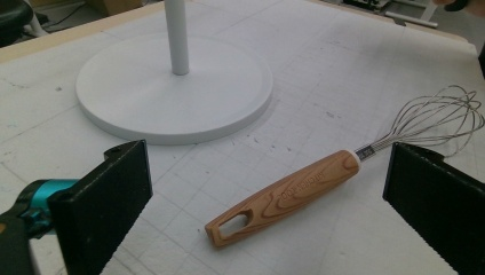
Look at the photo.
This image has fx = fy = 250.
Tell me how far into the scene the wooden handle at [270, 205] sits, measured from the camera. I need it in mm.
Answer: 162 millimeters
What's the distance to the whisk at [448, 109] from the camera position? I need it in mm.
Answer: 293 millimeters
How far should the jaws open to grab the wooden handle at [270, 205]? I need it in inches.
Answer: 0.9 inches
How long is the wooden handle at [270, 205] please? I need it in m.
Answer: 0.121 meters
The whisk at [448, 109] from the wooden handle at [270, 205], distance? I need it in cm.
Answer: 27.4 centimeters
